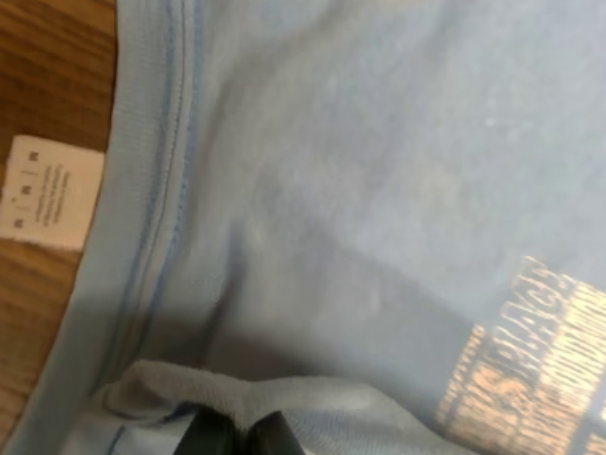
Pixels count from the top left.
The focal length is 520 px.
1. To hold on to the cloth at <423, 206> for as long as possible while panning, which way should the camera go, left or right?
right
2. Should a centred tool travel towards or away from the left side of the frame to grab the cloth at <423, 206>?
away from
